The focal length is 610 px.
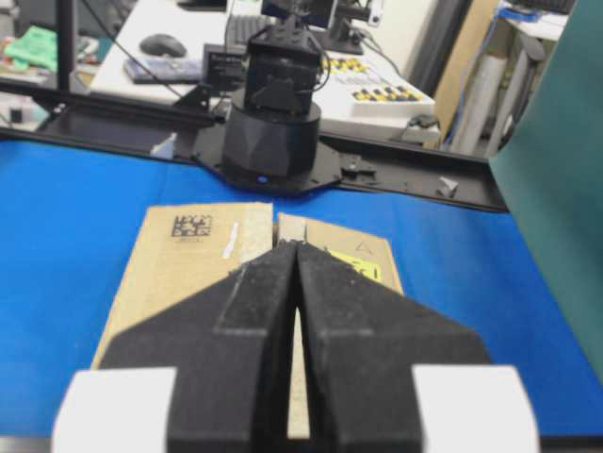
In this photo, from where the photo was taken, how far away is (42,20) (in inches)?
99.38

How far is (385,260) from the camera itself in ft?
1.716

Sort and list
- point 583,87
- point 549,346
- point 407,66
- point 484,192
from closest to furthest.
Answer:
point 549,346
point 583,87
point 484,192
point 407,66

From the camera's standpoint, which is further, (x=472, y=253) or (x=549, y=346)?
(x=472, y=253)

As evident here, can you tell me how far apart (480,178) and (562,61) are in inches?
9.93

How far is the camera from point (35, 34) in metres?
2.490

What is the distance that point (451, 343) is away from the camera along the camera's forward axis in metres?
0.091

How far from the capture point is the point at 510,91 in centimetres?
273.3

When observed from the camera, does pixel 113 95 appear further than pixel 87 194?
Yes

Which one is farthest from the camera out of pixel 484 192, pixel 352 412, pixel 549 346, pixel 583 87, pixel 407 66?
pixel 407 66

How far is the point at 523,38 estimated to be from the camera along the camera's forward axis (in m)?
2.528

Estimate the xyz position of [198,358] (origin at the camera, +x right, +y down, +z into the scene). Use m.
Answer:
(-0.014, 0.018, 0.090)

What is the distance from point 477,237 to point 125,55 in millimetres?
759

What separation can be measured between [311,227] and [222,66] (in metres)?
0.650

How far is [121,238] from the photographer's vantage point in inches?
25.70

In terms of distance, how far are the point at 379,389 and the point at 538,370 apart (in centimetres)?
58.4

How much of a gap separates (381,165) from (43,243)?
1.820 feet

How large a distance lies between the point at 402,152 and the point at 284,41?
366mm

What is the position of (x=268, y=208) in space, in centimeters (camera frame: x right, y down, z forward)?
(-2.4, -2.3, 52.3)

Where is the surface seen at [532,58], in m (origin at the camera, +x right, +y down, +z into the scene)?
(0.959, -0.717, 2.482)

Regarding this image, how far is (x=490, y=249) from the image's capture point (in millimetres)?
796

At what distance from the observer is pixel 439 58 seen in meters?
2.470

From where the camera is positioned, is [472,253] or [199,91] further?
[199,91]
